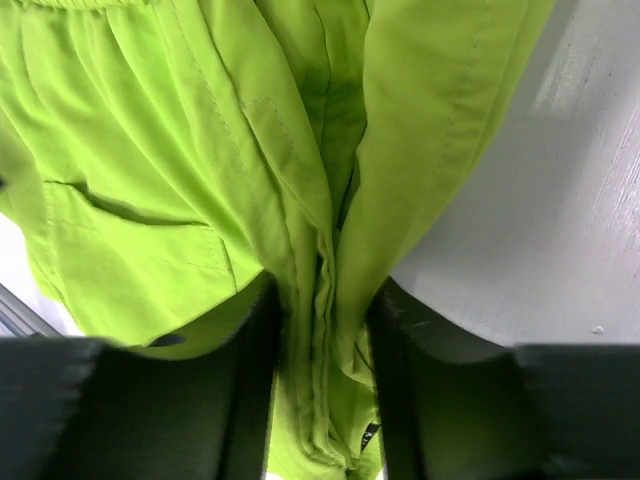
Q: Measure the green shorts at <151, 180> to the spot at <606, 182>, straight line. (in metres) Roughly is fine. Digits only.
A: 0.18
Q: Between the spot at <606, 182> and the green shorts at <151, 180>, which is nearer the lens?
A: spot at <606, 182>
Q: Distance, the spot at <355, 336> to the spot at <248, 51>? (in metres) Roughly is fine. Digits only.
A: 0.11
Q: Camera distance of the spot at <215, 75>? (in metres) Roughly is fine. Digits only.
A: 0.14
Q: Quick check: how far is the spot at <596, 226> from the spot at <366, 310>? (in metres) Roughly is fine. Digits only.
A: 0.08
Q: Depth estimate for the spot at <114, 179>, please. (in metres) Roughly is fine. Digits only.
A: 0.19
